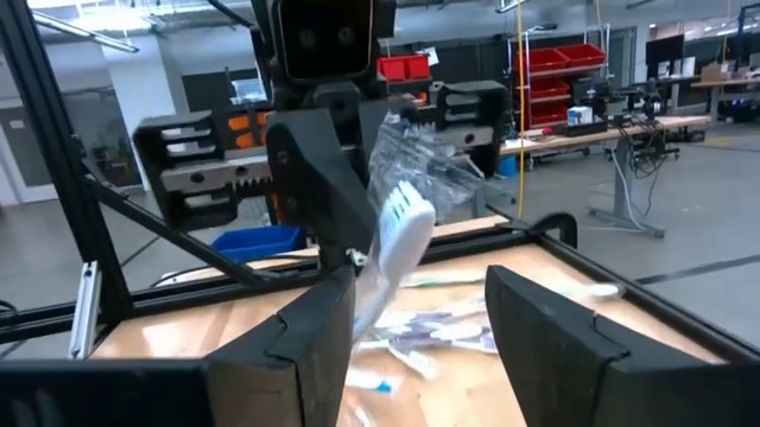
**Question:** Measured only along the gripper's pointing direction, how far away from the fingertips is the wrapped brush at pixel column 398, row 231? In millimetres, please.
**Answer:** 17 mm

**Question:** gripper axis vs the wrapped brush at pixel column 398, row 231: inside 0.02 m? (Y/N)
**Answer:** Y

